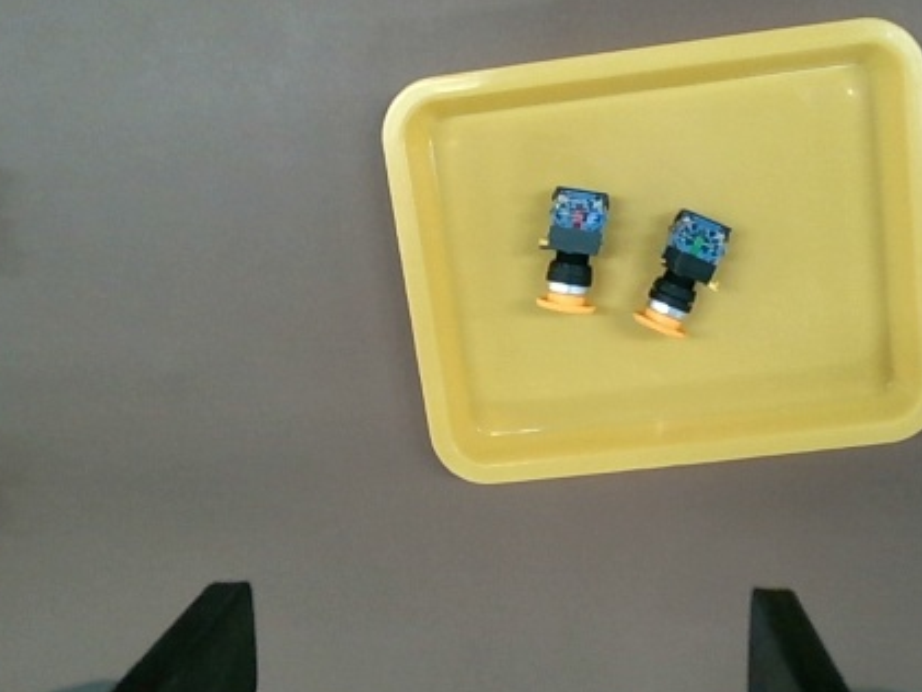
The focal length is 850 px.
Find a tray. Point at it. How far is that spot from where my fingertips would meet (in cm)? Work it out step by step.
Where the fingertips would meet: at (512, 609), depth: about 16.4 cm
Tray: at (789, 134), depth: about 54.1 cm
Forward = object depth - fingertip depth = 54.1 - 16.4 = 37.7 cm
Right of the fingertips: about 15.2 cm
Down from the fingertips: about -16.6 cm
Distance = sqrt(forward^2 + right^2 + down^2) = sqrt(37.7^2 + 15.2^2 + (-16.6)^2) = 43.9 cm
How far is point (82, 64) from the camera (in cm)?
56.0
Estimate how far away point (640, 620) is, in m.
0.603
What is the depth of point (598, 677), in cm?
61.2
